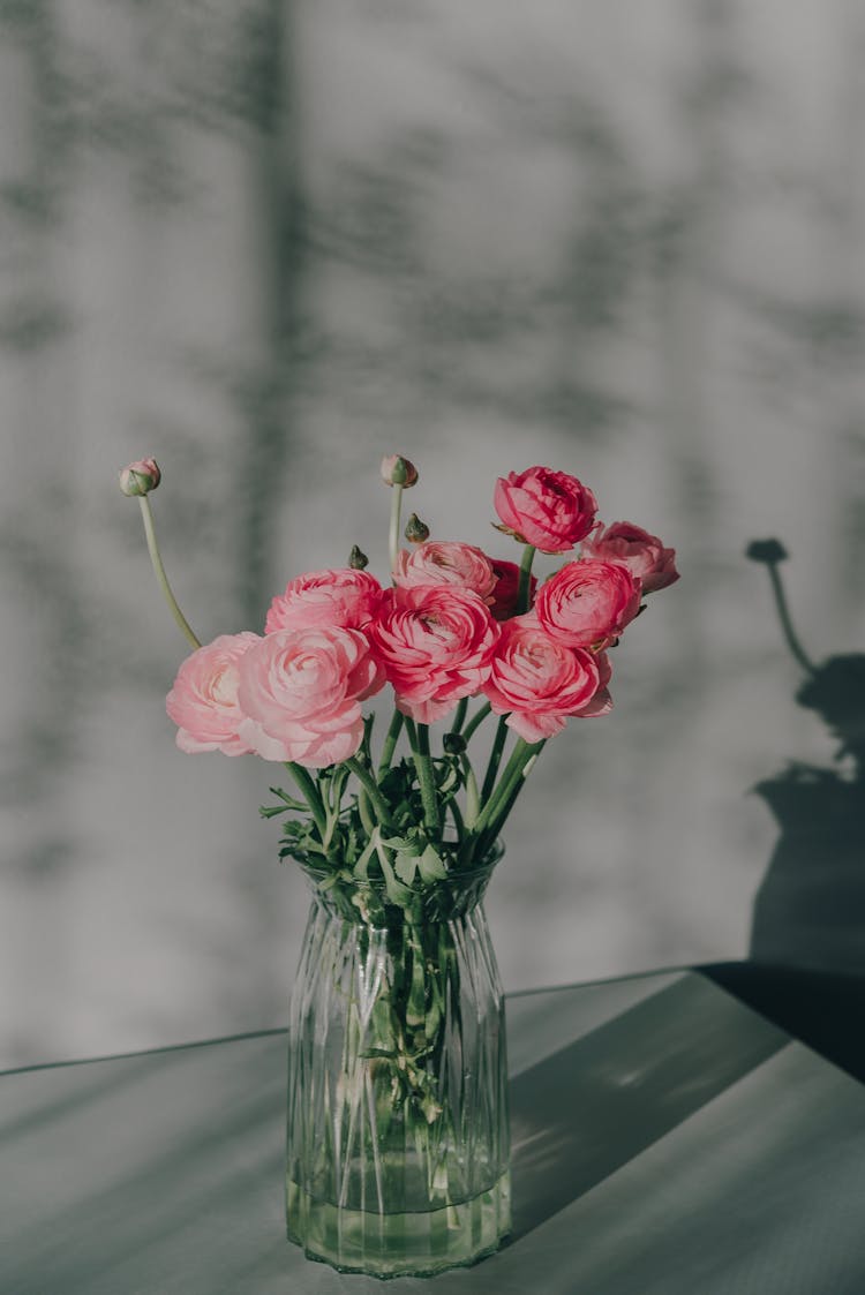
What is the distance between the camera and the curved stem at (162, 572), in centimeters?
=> 102.5 centimeters, roughly.
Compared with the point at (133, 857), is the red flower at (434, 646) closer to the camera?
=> Yes
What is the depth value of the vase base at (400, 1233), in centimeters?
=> Its depth is about 106.1 centimeters.
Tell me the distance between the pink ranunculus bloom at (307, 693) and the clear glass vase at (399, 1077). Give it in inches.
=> It's about 8.8 inches.
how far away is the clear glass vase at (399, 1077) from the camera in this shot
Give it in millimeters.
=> Its depth is about 1041 millimeters.
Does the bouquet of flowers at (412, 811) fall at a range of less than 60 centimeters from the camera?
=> No
